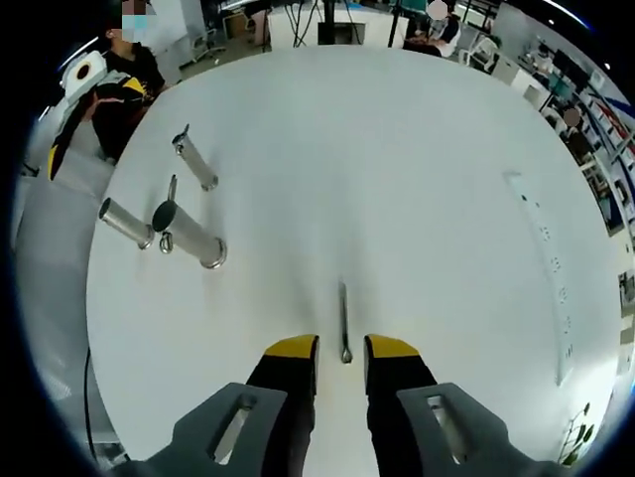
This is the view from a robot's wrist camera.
How far into the scene is the table near 298,149, counting from the camera? I need it in centimetres. Answer in JSON. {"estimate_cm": 18.8}
What depth does the camera see the loose cotter pin near 344,320 at? I need it in centimetres. Answer in JSON. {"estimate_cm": 13.3}
Looking at this photo, what's the depth of point 271,272? I need it in centimetres. Answer in JSON. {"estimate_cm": 14.4}
Depth to point 432,348, please. I need it in centimetres. Answer in JSON. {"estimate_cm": 12.6}
Please report the distance between the lens and point 162,271. I need it in centimetres. Answer in JSON. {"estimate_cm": 14.0}
the depth at point 191,223? I need it in centimetres. Answer in JSON. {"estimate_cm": 10.7}
